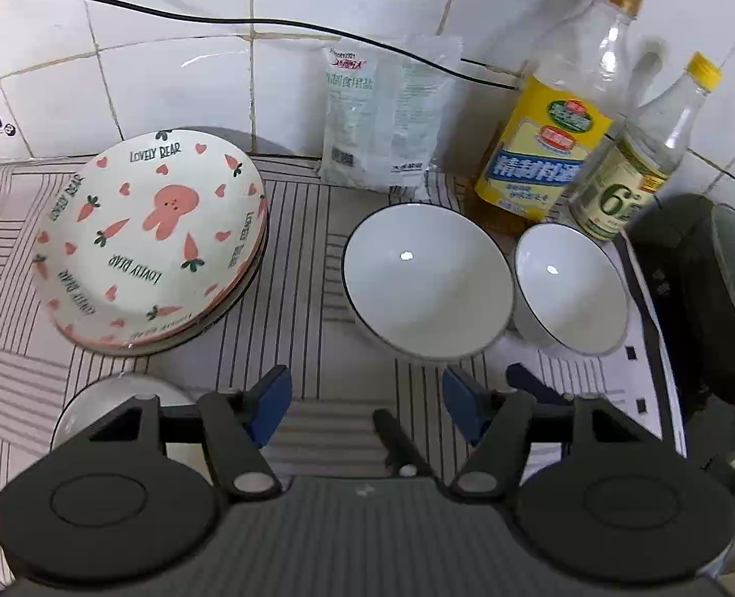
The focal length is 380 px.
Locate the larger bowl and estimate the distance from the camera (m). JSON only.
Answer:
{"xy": [428, 287], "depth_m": 0.291}

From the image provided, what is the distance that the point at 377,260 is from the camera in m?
0.270

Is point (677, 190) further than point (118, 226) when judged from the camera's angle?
Yes

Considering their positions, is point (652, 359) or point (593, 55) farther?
point (652, 359)

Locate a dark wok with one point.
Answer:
(710, 295)

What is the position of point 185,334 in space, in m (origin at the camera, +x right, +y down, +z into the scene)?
(-0.114, 0.023, 0.219)

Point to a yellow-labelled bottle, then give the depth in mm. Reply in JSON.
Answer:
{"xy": [550, 137], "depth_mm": 248}

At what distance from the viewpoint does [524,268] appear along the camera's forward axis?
0.289 metres

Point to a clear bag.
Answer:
[387,116]

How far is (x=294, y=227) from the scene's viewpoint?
316 mm

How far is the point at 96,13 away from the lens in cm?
18.5

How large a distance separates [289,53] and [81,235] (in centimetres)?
23.1

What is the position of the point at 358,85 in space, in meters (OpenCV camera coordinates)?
(-0.006, -0.160, 0.255)

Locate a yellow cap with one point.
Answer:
(705, 72)

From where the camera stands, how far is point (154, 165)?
0.286 m

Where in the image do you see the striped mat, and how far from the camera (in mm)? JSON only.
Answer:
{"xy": [302, 295], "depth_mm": 289}

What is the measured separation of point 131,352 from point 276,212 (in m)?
0.173

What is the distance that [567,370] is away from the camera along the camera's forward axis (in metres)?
0.298

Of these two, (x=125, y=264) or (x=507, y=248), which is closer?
(x=125, y=264)

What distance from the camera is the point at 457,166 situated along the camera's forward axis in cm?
37.5

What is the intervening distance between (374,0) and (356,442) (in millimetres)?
320

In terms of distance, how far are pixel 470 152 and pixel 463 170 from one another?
0.080 feet

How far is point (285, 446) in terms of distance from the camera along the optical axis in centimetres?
23.7
